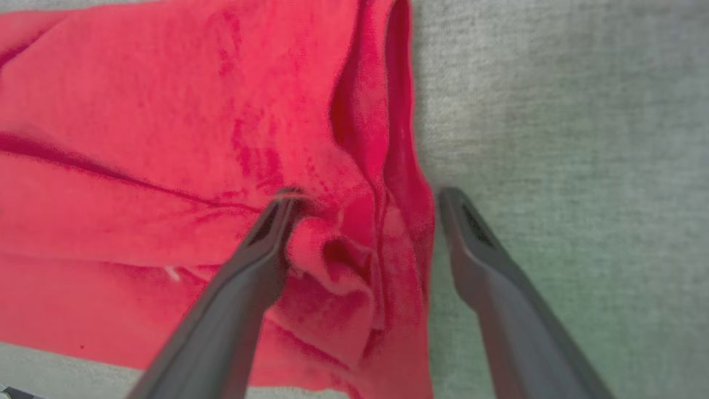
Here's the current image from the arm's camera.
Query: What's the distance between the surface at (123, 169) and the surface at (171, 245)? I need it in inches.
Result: My estimate is 1.2 in.
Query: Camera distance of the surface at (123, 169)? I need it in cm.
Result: 12.1 cm from the camera.
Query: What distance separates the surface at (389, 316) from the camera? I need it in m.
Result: About 0.108 m from the camera.
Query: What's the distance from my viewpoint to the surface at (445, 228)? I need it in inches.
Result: It's 3.7 in away.
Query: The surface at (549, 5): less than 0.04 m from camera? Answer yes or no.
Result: No
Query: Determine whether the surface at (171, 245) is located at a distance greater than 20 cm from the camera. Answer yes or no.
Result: No
